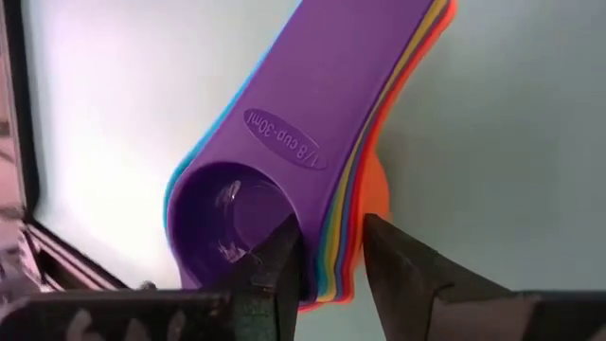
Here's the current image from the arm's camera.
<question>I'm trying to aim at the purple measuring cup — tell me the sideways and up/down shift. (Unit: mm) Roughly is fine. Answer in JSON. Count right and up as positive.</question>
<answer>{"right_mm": -12, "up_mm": 46}</answer>
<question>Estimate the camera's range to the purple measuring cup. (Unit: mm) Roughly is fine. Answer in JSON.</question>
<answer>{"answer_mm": 94}</answer>
